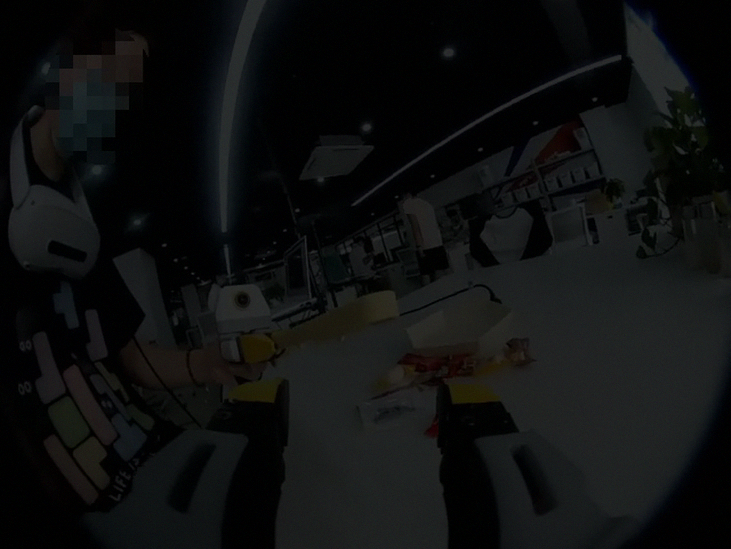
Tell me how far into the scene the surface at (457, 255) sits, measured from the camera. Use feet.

11.7 feet

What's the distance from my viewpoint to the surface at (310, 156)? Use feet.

10.0 feet

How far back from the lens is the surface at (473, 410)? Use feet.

0.2 feet

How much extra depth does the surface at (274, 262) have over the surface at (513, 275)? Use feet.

14.6 feet

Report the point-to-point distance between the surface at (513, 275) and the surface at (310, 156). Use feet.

10.2 feet

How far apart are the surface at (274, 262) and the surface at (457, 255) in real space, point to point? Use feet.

12.6 feet

